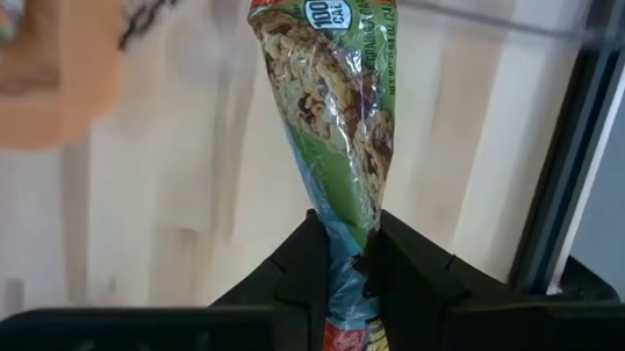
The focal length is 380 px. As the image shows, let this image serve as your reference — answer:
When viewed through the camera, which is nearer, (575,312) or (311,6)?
(575,312)

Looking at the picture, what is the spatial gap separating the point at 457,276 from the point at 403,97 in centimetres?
20.2

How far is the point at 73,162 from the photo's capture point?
254 millimetres

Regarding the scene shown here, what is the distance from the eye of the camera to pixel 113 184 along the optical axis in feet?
0.850

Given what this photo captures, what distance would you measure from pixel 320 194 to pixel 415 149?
190 mm

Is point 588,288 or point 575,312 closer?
point 575,312

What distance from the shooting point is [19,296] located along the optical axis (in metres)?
0.277

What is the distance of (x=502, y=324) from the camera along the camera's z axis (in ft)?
0.152

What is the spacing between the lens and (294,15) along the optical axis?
0.084 m

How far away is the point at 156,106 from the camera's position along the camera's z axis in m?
0.247

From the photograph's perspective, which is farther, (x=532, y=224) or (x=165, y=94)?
(x=532, y=224)

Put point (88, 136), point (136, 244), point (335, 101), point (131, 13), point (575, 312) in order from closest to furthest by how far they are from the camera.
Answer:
point (575, 312) → point (335, 101) → point (131, 13) → point (88, 136) → point (136, 244)

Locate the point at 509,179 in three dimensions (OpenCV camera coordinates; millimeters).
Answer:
(143, 3, 272)

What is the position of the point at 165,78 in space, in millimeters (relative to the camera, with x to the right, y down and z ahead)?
(-94, -62, 243)

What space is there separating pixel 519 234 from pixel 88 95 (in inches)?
12.42

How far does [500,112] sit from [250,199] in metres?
0.184

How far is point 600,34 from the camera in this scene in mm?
240

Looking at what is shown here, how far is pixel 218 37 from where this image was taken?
238 millimetres

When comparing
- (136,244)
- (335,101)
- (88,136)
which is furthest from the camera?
(136,244)

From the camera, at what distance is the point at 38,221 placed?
0.863 feet

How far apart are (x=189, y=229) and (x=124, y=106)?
0.306 ft

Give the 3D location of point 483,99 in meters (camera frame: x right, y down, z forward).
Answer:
(0.118, -0.052, 0.256)

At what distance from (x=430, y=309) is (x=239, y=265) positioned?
0.753 feet
